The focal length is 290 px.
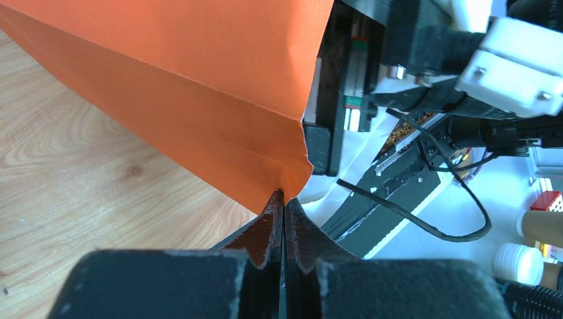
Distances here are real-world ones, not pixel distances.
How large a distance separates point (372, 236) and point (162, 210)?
0.309m

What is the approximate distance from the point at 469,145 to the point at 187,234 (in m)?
0.484

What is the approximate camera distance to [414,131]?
49.4cm

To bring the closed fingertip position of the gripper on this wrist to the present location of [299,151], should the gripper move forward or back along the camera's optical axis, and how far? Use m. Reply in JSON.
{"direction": "back", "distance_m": 0.032}

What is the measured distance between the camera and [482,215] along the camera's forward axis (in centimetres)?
60.9

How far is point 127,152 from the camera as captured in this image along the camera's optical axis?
11.19 inches

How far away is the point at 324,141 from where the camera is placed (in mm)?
126

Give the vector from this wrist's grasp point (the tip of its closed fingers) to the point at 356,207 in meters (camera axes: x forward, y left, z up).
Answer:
(0.282, -0.107, -0.050)

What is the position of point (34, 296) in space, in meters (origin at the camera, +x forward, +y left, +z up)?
(0.251, 0.223, -0.119)

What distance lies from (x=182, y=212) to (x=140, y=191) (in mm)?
48

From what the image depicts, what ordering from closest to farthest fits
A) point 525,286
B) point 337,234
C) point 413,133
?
point 337,234, point 413,133, point 525,286

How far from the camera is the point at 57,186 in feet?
0.843

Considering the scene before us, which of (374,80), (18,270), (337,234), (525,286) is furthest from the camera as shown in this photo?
(525,286)

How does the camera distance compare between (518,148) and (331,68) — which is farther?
(518,148)

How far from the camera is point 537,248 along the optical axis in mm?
689

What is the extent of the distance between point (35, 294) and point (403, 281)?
0.338 m

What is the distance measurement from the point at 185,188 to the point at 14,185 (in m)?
0.141

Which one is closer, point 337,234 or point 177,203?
point 177,203

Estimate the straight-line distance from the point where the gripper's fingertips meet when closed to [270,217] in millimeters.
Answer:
46

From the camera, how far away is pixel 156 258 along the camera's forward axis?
3.3cm

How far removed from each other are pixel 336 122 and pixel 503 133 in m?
0.435

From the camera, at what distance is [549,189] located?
77.2 cm

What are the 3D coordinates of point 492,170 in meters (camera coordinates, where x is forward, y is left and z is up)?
(0.626, -0.455, -0.018)

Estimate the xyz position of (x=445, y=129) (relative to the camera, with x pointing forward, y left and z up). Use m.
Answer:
(0.516, -0.288, 0.060)

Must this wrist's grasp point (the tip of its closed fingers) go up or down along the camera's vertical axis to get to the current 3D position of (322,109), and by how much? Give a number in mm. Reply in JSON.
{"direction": "up", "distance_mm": 42}

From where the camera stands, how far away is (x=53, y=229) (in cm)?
25.6
